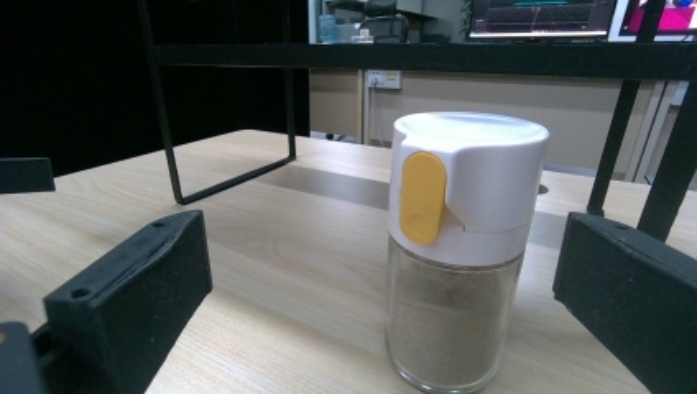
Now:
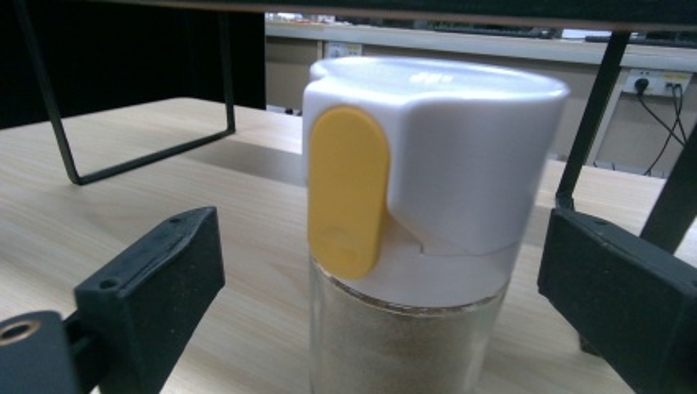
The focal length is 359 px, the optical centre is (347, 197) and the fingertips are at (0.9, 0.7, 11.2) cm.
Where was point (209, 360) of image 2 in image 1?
[305, 327]
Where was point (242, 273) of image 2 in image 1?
[321, 270]
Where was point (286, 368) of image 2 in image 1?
[363, 334]
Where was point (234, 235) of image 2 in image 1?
[311, 242]
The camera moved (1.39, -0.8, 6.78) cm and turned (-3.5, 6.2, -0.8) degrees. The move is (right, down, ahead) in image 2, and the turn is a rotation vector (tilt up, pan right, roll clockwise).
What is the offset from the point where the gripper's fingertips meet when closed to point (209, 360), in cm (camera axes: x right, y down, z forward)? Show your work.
Match in image 1: (305, 327)
Lens distortion: small
With the camera's turn undone = (305, 327) rotated by (3.5, -6.2, 0.8) degrees = (265, 304)
Shift in x = 265 - 209 = 56 px
Pixels from centre = 265 - 347 = -82 px
Depth = (focal length · move right - pixels from centre · move ahead) / shift = (359 · 1.39 - (-82) · 6.78) / 56 = (499.01 - (-555.96)) / 56 = 1054.97 / 56 = 18.8 cm
Right of the camera = (x - centre x) · depth / focal length = (209 - 347) · 18.8 / 359 = -7.2 cm
Down from the camera = (y - centre y) · depth / focal length = (360 - 197) · 18.8 / 359 = 8.5 cm
From the fingertips = (right, down, depth) - fingertips = (-7.2, 8.5, 18.8) - (0.9, 0.7, 11.2) = (-8.1, 7.8, 7.6) cm
Between the fingers? no
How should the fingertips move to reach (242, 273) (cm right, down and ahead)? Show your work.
Match in image 1: (321, 270)
Lens distortion: small
With the camera's turn undone = (321, 270) rotated by (3.5, -6.2, 0.8) degrees = (281, 248)
Shift in x = 281 - 242 = 39 px
Pixels from centre = 281 - 347 = -66 px
Depth = (focal length · move right - pixels from centre · move ahead) / shift = (359 · 1.39 - (-66) · 6.78) / 39 = (499.01 - (-447.48)) / 39 = 946.49 / 39 = 24.3 cm
Right of the camera = (x - centre x) · depth / focal length = (242 - 347) · 24.3 / 359 = -7.1 cm
Down from the camera = (y - centre y) · depth / focal length = (273 - 197) · 24.3 / 359 = 5.1 cm
From the fingertips = (right, down, depth) - fingertips = (-7.1, 5.1, 24.3) - (0.9, 0.7, 11.2) = (-8.0, 4.4, 13.1) cm
Between the fingers? no
